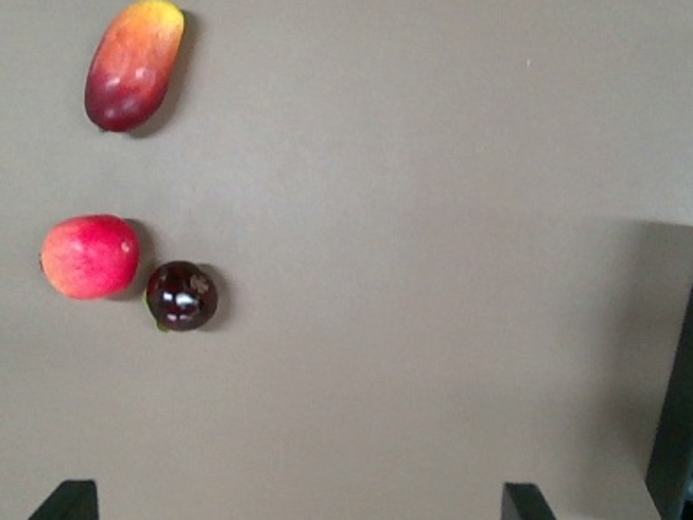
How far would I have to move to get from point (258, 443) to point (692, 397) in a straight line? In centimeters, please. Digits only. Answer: 35.6
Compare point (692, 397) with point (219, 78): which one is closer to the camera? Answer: point (692, 397)
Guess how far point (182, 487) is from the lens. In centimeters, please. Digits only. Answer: 62.7
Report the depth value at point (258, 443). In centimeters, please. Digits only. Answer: 61.4
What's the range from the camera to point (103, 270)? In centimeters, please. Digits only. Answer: 56.8
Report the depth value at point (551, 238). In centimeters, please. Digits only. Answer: 56.7
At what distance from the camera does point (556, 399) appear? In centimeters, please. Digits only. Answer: 57.1
